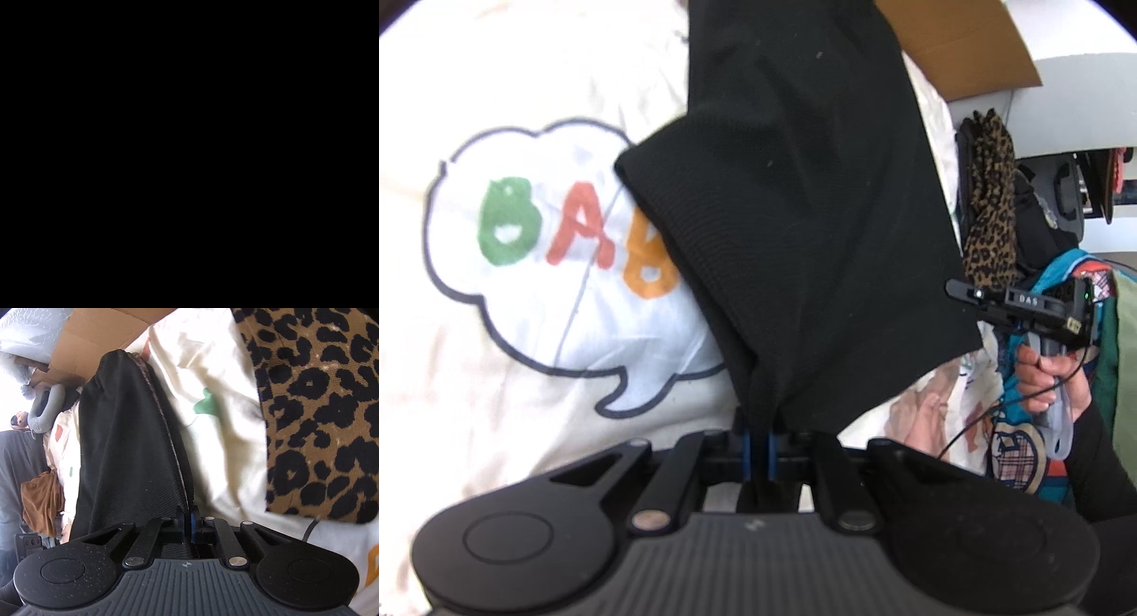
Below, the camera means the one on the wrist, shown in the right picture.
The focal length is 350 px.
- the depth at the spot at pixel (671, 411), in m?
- 0.170 metres.
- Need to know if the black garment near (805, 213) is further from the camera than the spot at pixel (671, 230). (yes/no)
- Yes.
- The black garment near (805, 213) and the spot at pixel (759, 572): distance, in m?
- 0.191 metres.
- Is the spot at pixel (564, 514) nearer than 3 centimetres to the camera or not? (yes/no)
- No.
